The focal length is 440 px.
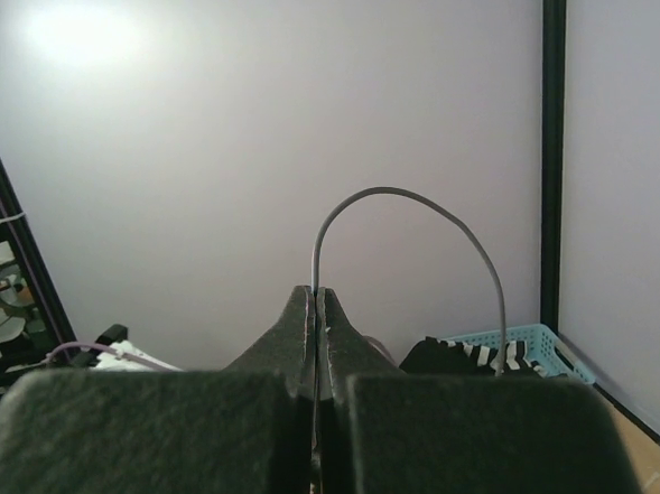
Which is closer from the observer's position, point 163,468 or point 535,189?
point 163,468

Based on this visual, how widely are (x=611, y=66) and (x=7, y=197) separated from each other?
1044mm

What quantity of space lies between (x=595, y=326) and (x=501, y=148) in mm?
414

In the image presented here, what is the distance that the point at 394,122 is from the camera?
82.5 cm

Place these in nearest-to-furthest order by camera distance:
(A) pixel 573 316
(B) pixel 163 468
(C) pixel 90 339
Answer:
(B) pixel 163 468, (C) pixel 90 339, (A) pixel 573 316

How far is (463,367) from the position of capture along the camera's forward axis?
839 millimetres

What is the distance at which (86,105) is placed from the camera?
729 millimetres

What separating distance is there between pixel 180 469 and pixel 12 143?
2.946 feet

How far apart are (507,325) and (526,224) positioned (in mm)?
248

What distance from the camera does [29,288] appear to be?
31.67 inches

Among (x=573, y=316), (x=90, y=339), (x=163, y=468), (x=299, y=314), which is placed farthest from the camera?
(x=573, y=316)

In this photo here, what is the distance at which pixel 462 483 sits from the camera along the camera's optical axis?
29mm

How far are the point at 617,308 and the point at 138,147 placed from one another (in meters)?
0.926

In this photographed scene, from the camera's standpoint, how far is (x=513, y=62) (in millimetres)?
823

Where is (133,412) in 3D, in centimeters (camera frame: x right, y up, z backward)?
(-1.4, -1.2, -3.1)

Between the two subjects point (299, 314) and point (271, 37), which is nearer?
point (299, 314)

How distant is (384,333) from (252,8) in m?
0.689

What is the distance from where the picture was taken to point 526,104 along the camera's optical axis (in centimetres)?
85.6

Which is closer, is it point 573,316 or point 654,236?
point 654,236

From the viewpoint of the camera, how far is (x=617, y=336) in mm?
832

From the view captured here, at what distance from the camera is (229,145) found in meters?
0.788

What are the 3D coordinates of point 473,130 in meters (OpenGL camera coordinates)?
(0.283, 0.229, -0.856)

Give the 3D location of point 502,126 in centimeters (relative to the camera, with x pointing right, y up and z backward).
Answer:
(34.4, 24.0, -86.2)
